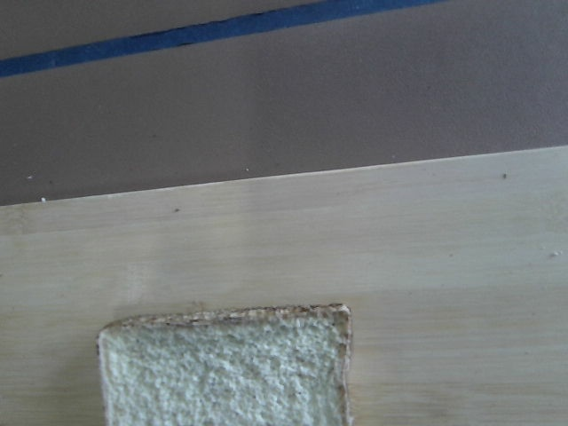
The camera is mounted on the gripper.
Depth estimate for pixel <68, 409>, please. 7.8 inches
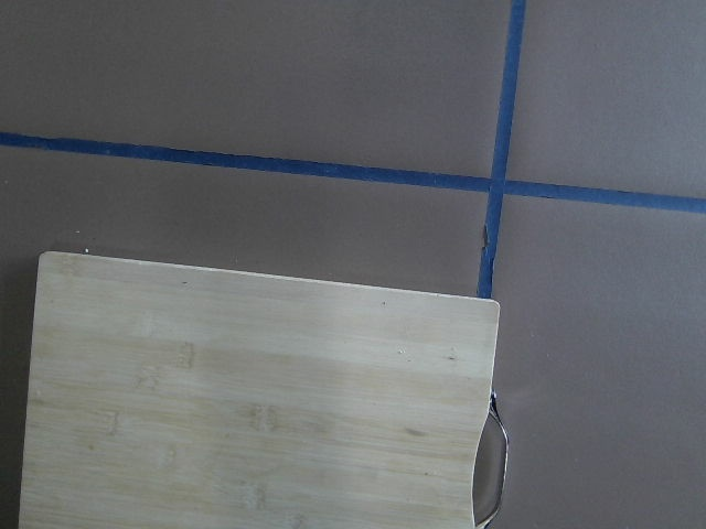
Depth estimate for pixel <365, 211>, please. 14.9 inches
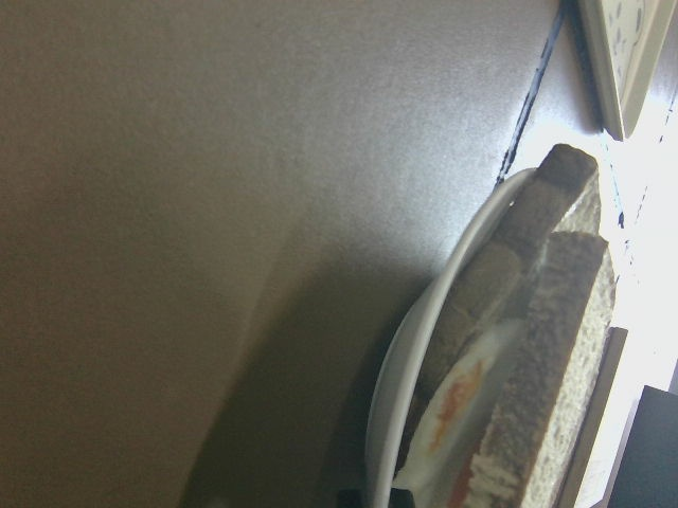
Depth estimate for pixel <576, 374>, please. 6.0 inches
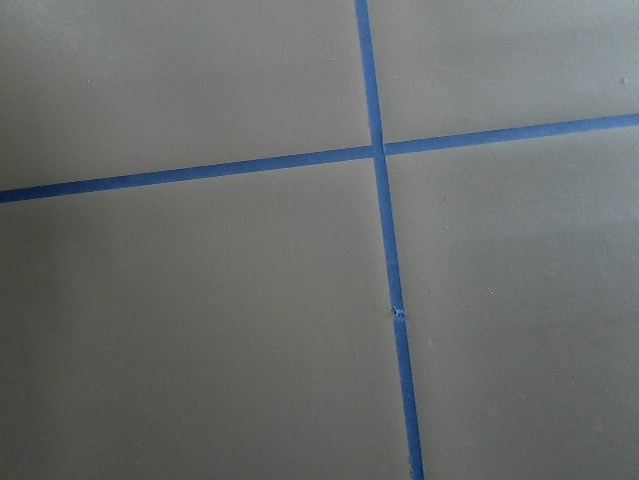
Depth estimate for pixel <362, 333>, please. 14.9 inches
